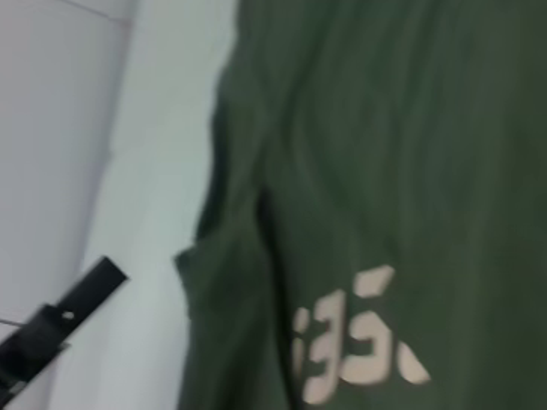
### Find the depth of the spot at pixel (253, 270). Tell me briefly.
Approximately 21.7 inches.

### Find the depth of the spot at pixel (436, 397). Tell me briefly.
Approximately 14.0 inches.

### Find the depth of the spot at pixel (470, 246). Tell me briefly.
Approximately 14.2 inches.

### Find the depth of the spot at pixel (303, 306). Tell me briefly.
Approximately 19.2 inches.

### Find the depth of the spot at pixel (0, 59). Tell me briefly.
Approximately 41.4 inches.

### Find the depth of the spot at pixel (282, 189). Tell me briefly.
Approximately 21.9 inches.

